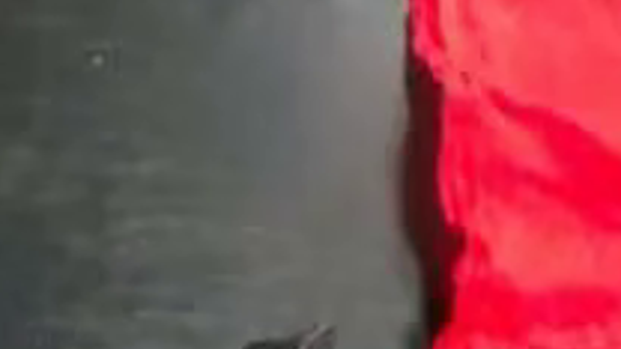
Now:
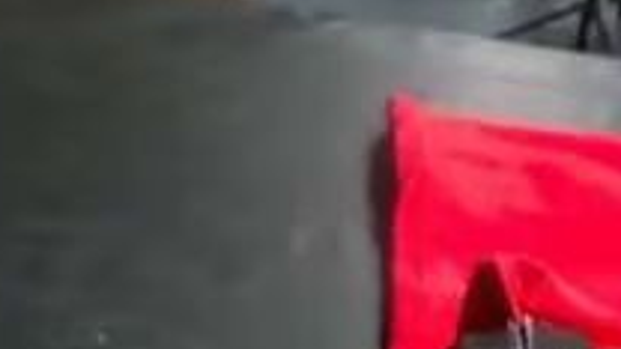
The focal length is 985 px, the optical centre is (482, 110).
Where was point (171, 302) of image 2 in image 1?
[166, 31]
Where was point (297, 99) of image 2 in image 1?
out of view
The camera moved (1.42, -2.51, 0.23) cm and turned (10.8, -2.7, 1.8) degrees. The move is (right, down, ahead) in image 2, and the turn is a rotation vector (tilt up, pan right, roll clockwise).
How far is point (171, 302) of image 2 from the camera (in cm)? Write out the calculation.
Same point in image 1: (166, 31)
Lens distortion: small
Corrected for the turn = (166, 31) rotated by (-10.8, 2.7, -1.8) degrees = (216, 226)
Disparity in y = 226 - 302 = -76 px
Pixels from centre = 226 - 110 = 116 px
Depth = (focal length × move down - pixels from centre × move ahead) / disparity = (985 × (-2.51) - 116 × 0.23) / (-76) = (-2472.35 - 26.68) / (-76) = -2499.03 / (-76) = 32.9 cm
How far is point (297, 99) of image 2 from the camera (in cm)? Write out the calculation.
Same point in image 1: out of view, so can't triangulate
Depth ≈ 47.3 cm
